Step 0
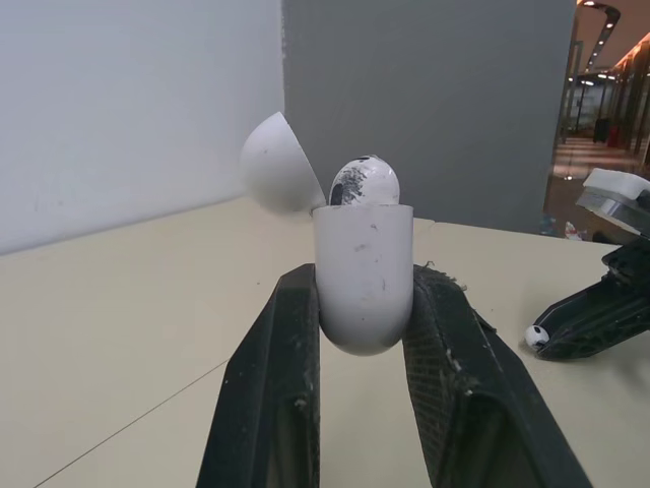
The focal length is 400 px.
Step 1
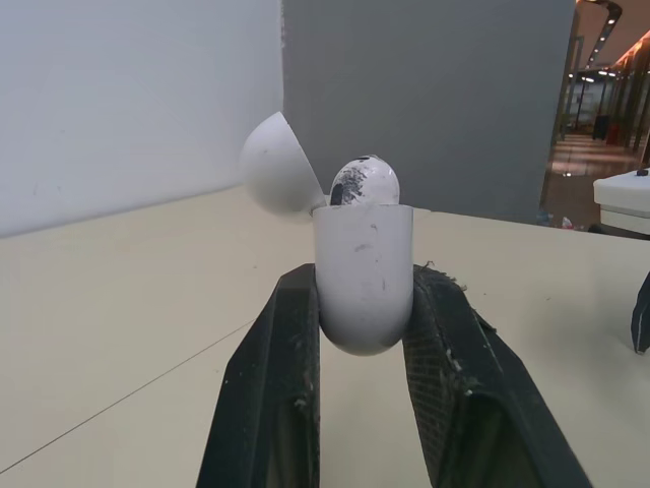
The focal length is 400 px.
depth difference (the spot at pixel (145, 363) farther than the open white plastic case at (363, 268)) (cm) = 17.9
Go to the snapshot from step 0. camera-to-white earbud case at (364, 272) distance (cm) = 7.7
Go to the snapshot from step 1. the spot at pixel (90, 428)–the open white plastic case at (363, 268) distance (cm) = 20.1
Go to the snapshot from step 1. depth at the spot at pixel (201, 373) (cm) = 24.6
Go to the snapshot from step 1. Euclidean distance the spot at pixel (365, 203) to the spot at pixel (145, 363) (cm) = 22.9
